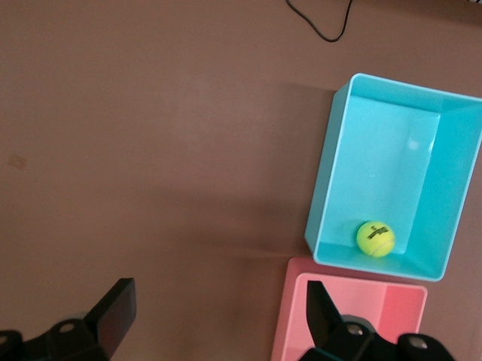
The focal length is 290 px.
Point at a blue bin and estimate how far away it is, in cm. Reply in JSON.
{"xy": [401, 147], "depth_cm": 58.2}
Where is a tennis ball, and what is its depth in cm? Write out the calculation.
Pixel: (375, 237)
Edge pixels: (376, 221), (376, 256)
Apparent span = 256 − 221 = 35 px
True span ≈ 6.7 cm
Distance from the camera = focal length × true span / apparent span = 290 × 6.7 / 35 = 55.5 cm
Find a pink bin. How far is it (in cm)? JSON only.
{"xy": [392, 306], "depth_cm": 59.2}
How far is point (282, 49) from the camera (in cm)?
54.7
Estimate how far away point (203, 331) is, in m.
0.604
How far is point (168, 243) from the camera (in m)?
0.577
